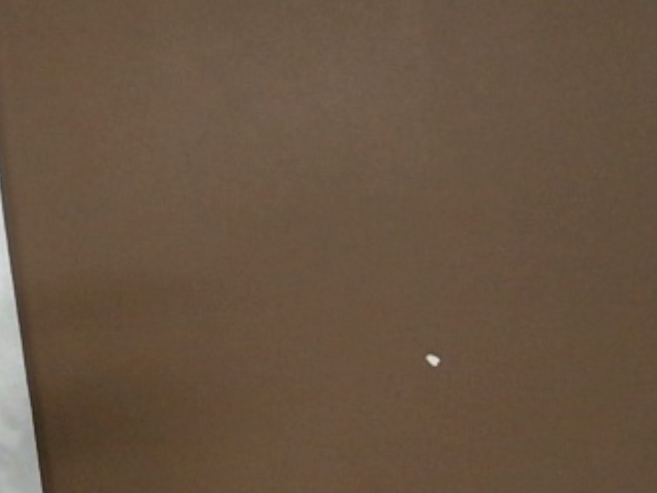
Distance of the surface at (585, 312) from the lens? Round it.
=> 25in
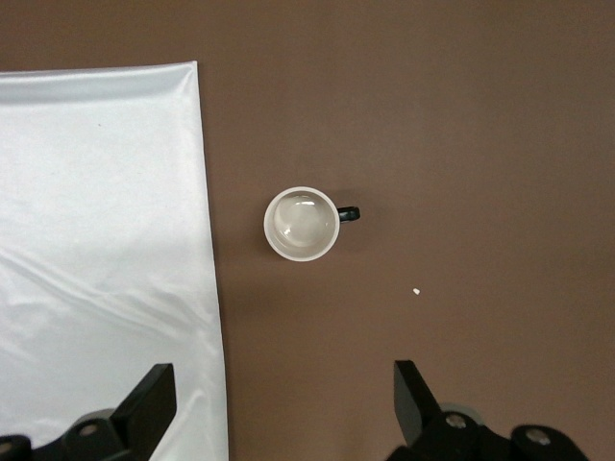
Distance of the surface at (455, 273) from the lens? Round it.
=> 22in
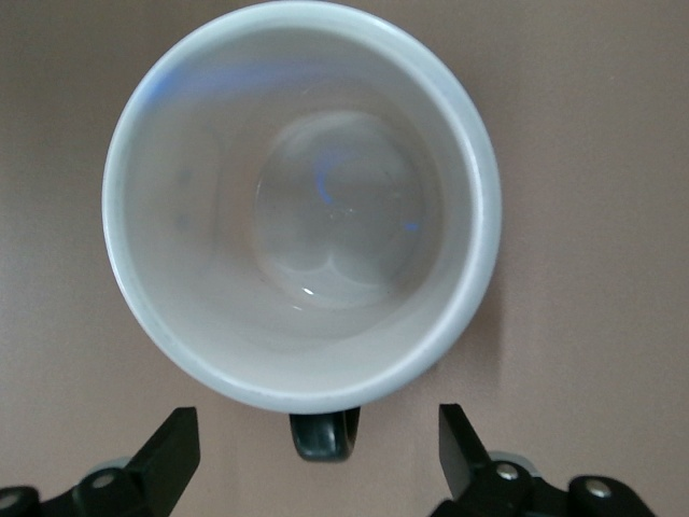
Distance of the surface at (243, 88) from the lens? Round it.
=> 5in
